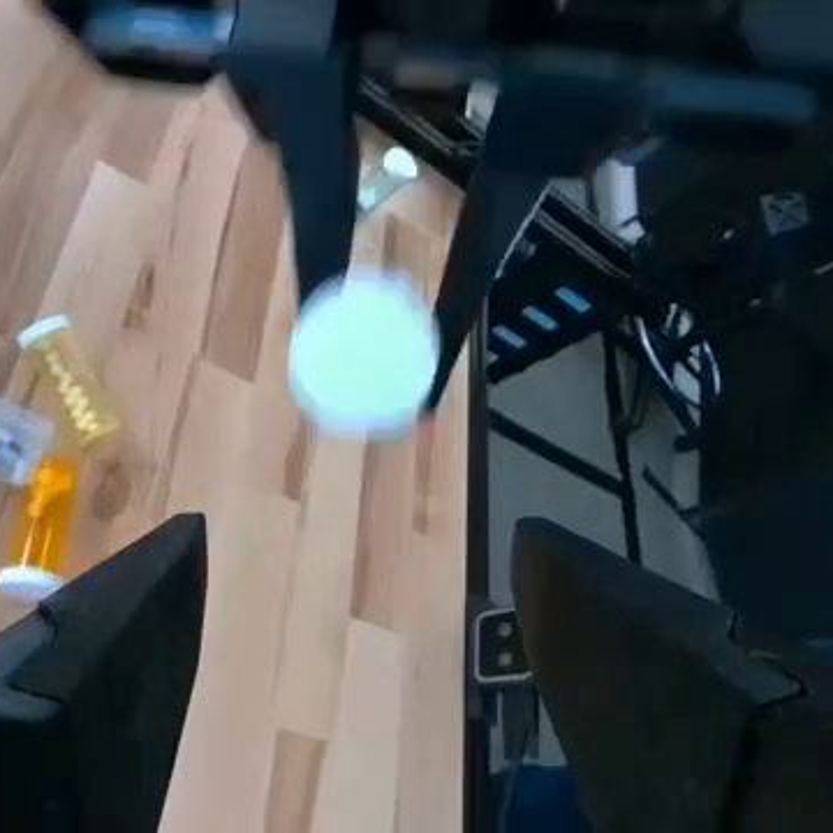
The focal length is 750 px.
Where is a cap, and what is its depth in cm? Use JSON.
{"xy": [366, 359], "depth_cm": 13.3}
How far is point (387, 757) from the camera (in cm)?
42.4
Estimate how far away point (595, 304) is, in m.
0.794
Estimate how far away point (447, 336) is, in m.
0.200
